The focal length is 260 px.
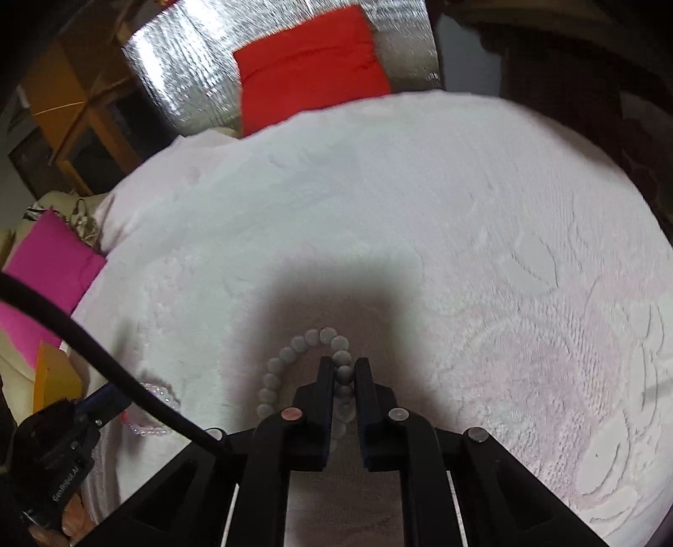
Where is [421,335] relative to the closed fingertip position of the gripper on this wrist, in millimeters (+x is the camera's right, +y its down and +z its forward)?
(44, -14, 8)

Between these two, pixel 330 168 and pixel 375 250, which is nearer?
pixel 375 250

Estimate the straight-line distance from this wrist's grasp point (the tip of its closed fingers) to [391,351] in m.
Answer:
0.03

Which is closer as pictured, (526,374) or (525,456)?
(525,456)

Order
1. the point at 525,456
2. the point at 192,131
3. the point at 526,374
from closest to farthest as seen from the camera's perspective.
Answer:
the point at 525,456
the point at 526,374
the point at 192,131

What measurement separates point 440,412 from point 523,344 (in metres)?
0.06

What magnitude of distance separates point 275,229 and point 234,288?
0.06 meters

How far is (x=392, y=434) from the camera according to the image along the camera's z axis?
77 millimetres

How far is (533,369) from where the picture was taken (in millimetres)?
107

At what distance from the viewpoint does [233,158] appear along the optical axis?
1.308ft

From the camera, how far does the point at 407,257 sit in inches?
6.56

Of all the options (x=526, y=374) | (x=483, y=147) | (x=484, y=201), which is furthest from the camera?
(x=483, y=147)

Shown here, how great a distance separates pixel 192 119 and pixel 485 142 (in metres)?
1.00

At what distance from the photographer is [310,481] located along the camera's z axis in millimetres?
107

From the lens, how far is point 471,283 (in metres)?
0.14

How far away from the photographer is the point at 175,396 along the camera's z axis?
0.513 ft

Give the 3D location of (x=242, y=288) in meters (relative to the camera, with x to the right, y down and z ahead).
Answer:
(-0.075, -0.005, 0.191)

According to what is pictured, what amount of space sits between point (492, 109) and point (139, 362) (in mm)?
576

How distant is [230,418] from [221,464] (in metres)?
0.09

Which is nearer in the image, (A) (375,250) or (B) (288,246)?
(A) (375,250)

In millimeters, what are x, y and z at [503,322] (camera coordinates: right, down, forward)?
(94, 15, 127)

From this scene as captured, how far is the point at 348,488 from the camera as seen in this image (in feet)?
0.33

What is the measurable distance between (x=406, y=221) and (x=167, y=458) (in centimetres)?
25.6

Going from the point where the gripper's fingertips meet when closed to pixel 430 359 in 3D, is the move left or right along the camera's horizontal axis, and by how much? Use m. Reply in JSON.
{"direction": "right", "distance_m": 0.047}

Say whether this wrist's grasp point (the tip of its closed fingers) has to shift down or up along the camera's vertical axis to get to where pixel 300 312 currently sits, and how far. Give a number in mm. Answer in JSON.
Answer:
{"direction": "up", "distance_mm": 25}

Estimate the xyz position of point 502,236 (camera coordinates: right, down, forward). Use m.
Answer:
(0.117, -0.042, 0.155)

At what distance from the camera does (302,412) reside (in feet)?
0.28
